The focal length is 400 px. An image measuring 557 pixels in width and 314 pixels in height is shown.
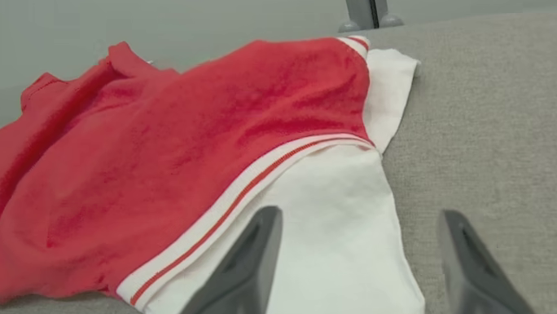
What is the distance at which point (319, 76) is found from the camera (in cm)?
23.4

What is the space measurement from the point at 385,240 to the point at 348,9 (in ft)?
1.852

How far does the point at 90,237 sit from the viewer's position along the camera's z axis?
0.754ft

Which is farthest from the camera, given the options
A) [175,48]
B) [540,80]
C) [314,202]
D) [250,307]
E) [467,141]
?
[175,48]

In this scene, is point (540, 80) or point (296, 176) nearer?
point (296, 176)

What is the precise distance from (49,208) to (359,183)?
19.1 centimetres

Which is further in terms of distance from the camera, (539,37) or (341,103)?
(539,37)

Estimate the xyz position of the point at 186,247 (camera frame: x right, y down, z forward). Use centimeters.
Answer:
(-4.5, 4.5, 20.5)

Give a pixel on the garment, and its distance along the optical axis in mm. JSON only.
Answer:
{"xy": [170, 145], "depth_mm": 237}

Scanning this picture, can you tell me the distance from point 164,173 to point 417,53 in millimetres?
210

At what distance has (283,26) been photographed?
71.0cm

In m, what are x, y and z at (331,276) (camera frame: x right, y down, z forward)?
(0.023, 0.053, 0.174)

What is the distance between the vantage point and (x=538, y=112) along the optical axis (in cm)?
21.5

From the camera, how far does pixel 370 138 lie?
235mm

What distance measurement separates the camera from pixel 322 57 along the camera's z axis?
0.235 metres

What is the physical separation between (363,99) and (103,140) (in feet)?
0.514

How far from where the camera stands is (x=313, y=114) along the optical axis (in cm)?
22.4

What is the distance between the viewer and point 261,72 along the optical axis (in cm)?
23.7
